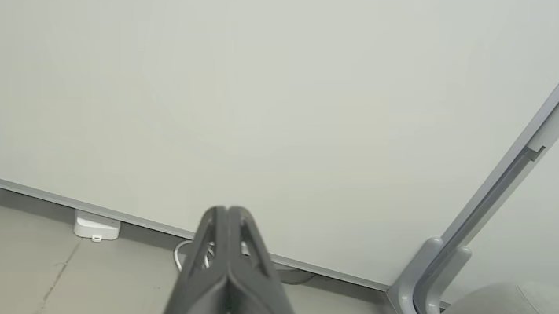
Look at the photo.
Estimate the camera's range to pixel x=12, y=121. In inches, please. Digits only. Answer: 26.2
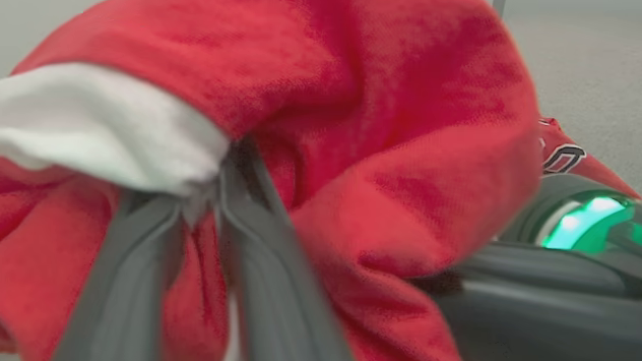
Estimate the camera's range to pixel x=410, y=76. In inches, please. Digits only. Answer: 3.7
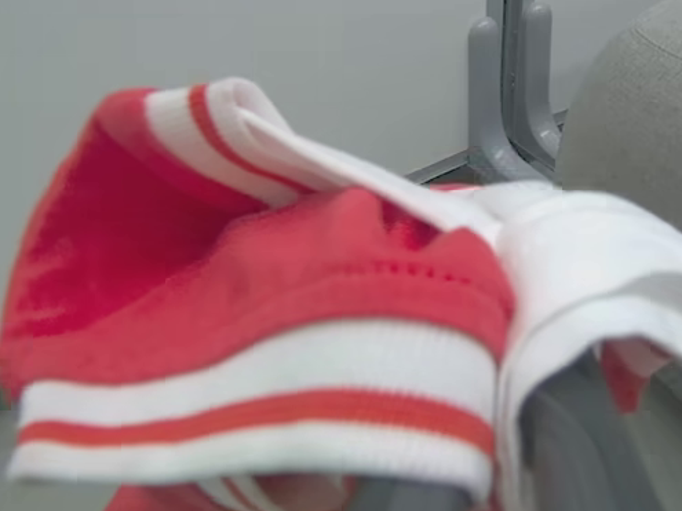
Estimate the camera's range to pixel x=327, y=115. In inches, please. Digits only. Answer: 27.2
